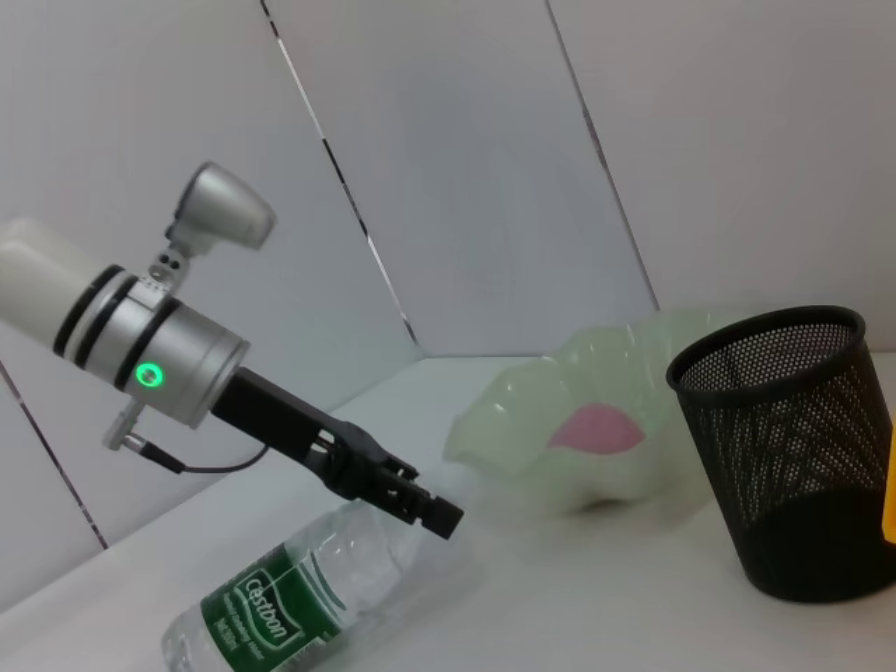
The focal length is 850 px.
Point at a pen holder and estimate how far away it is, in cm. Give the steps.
Position in the image: (791, 448)
Opposite edges: (756, 317), (832, 602)
Size in the image = √((832 - 756)² + (602 - 317)²) = 295 px
Real size ≈ 12.9 cm
Depth = focal length × real size / size in the image = 850 × 12.9 / 295 = 37.2 cm
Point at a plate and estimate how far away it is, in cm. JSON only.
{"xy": [490, 436], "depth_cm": 58.8}
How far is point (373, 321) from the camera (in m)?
1.004
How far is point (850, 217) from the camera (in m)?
0.526
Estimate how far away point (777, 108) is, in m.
0.527
